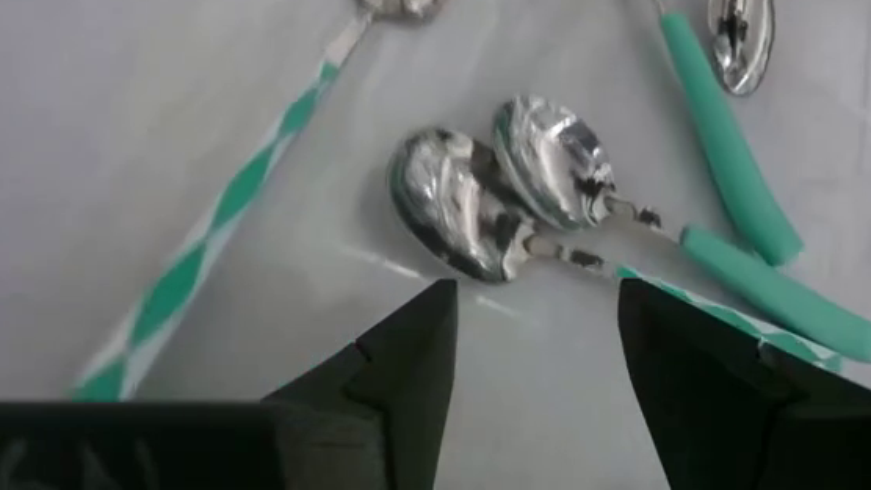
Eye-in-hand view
Question: Would it be a mistake to describe the teal-and-white patterned handle located at (115,371) as being to the left of the plain teal handle located at (765,229) in this photo?
Answer: No.

Question: Would the plain teal handle located at (765,229) be cut away before the middle if you cropped the photo bit by bit from its right side?
Answer: Yes.

Question: If you read the image row by row starting at the bottom edge, which of the plain teal handle located at (765,229) or the teal-and-white patterned handle located at (115,371) comes up first?
Answer: The teal-and-white patterned handle.

Question: If the teal-and-white patterned handle located at (115,371) were pushed to the right in the image, would it end up nearer the photo's centre?
Answer: Yes.

